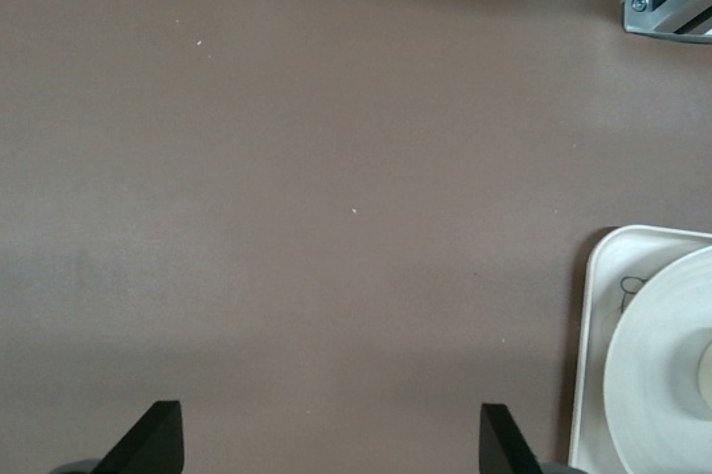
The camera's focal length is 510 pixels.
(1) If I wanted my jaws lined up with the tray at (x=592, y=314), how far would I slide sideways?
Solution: right 6.7 inches
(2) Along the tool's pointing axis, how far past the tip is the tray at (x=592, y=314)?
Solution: 7.6 inches
